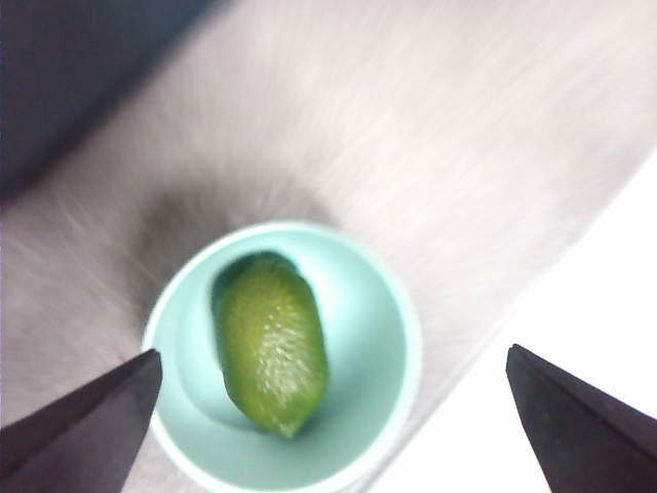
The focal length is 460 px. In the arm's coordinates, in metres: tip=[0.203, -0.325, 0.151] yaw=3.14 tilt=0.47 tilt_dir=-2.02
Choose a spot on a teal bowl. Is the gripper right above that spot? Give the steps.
Teal bowl: at (324, 451)
Where the gripper would land: (296, 325)
Error right in the image: about 0.016 m
Error up in the image: about -0.061 m
Image right, in the arm's axes = (cos(yaw), sin(yaw)) = (cos(3.14), sin(3.14)) = (-1.000, 0.002)
Image up, in the arm's axes = (-sin(yaw), cos(yaw)) = (-0.002, -1.000)
Move = error right * image right + error up * image up = 0.016 * (-1.000, 0.002) + (-0.061) * (-0.002, -1.000) = (-0.016, 0.061) m
New position = tip + move = (0.203, -0.325) + (-0.016, 0.061) = (0.187, -0.264) m
Distance to move = sqrt((-0.016)^2 + 0.061^2) = 0.063 m
Lined up (within 0.02 m)? 0.063 >= 0.02, so no
